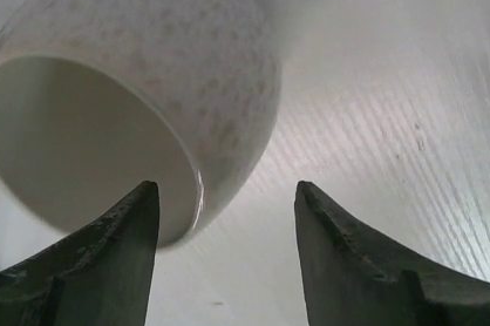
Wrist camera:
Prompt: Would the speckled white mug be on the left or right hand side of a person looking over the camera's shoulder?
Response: left

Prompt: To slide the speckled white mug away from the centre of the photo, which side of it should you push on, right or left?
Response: right

